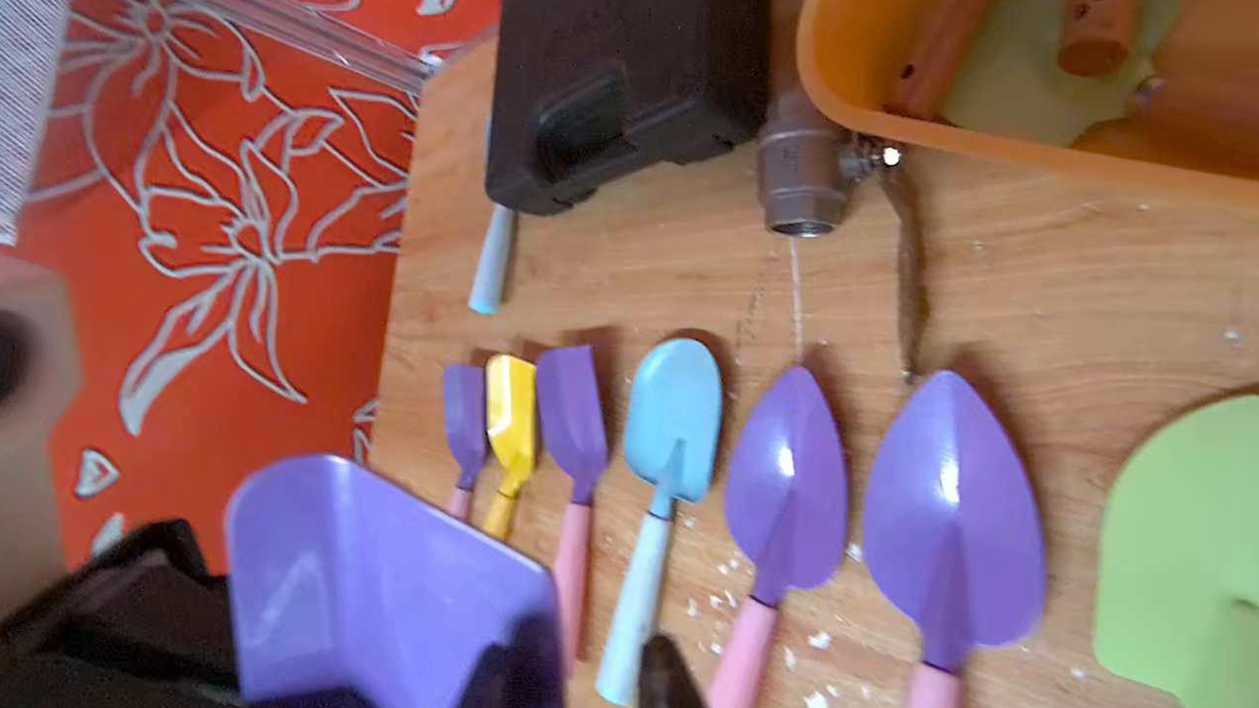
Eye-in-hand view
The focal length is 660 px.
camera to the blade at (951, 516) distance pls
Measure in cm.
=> I'd estimate 27.8 centimeters.
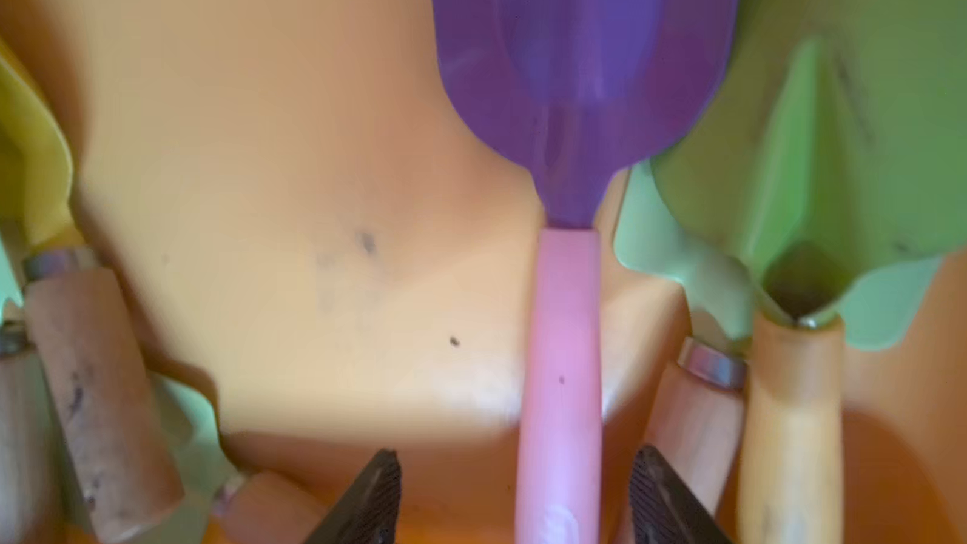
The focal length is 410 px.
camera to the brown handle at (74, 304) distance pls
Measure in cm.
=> I'd estimate 12.8 centimeters.
